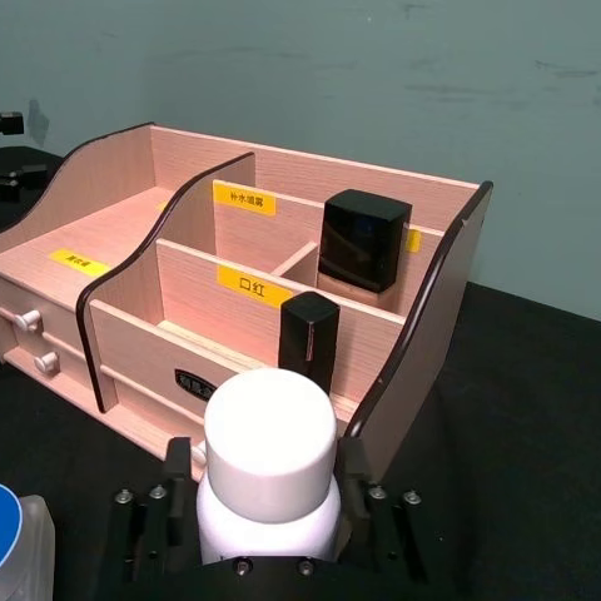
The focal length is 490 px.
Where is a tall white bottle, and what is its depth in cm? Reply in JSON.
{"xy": [267, 497], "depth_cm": 12.0}
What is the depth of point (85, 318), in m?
0.277
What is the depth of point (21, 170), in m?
0.386
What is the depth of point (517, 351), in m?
0.368
